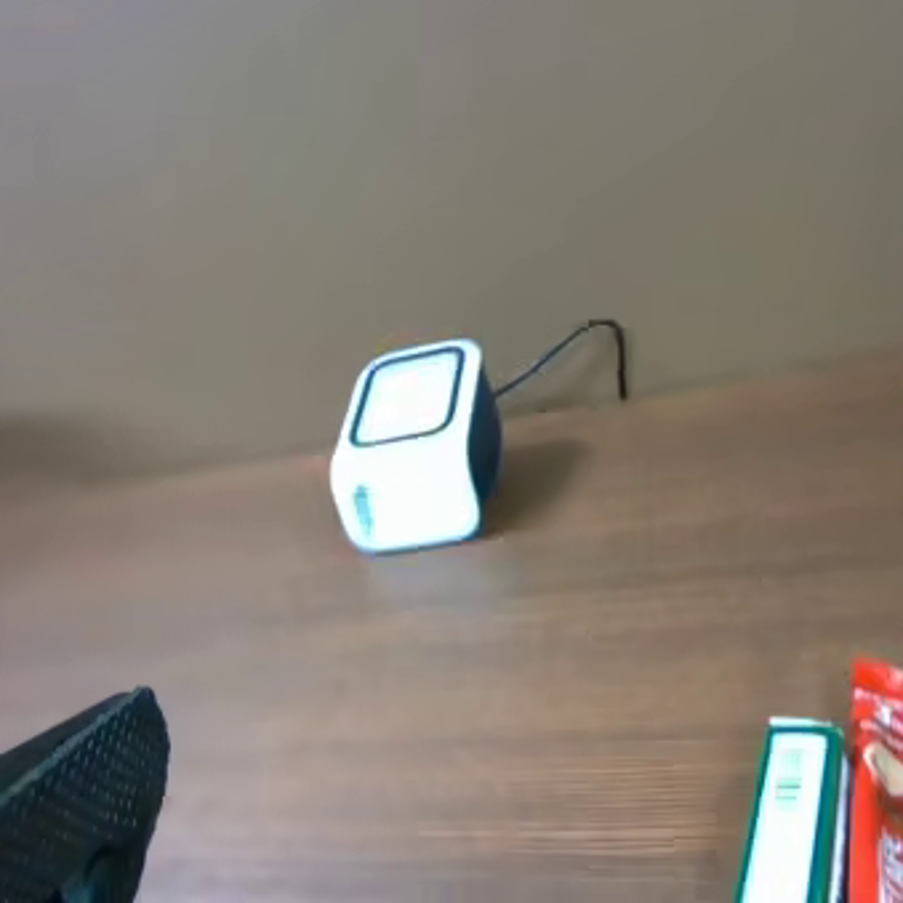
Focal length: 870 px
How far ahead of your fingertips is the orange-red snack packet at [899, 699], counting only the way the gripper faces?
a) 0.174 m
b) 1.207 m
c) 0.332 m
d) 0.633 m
a) 0.174 m
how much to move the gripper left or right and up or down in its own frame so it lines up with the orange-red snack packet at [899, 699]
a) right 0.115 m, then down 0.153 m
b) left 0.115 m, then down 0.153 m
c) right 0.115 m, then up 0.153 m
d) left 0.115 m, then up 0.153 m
a) right 0.115 m, then down 0.153 m
